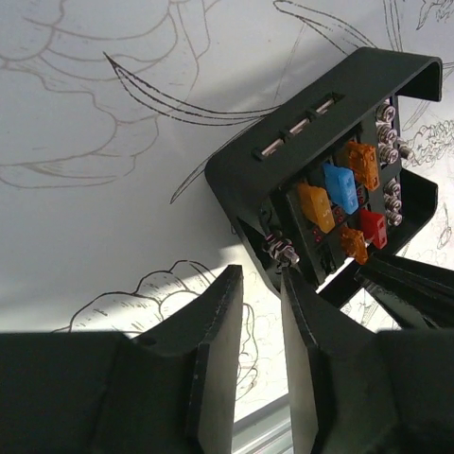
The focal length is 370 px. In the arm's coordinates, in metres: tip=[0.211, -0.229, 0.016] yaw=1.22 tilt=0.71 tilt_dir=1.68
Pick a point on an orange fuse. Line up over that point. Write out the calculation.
Orange fuse: at (362, 153)
Spot straight below the gripper: (249, 272)
Gap right in the image ~ 0.034 m
Gap up in the image ~ 0.049 m
Image right, in the arm's axes = (cos(yaw), sin(yaw)) = (cos(1.22), sin(1.22)) = (0.344, 0.939)
Image up, in the arm's axes = (-sin(yaw), cos(yaw)) = (-0.939, 0.344)
Move = gap right * image right + gap up * image up = 0.034 * (0.344, 0.939) + 0.049 * (-0.939, 0.344) = (-0.034, 0.049) m
Goal = tip + move = (0.211, -0.229) + (-0.034, 0.049) = (0.177, -0.180) m
Length of the move = sqrt((-0.034)**2 + 0.049**2) = 0.060 m
Already lined up (within 0.02 m)? 0.060 >= 0.02, so no
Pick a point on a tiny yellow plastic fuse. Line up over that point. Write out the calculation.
Tiny yellow plastic fuse: at (316, 208)
Spot straight below the gripper: (249, 272)
Gap right in the image ~ 0.015 m
Gap up in the image ~ 0.033 m
Image right, in the arm's axes = (cos(yaw), sin(yaw)) = (cos(1.22), sin(1.22)) = (0.344, 0.939)
Image up, in the arm's axes = (-sin(yaw), cos(yaw)) = (-0.939, 0.344)
Move = gap right * image right + gap up * image up = 0.015 * (0.344, 0.939) + 0.033 * (-0.939, 0.344) = (-0.026, 0.025) m
Goal = tip + move = (0.211, -0.229) + (-0.026, 0.025) = (0.185, -0.204) m
Length of the move = sqrt((-0.026)**2 + 0.025**2) = 0.036 m
Already lined up (within 0.02 m)? 0.036 >= 0.02, so no
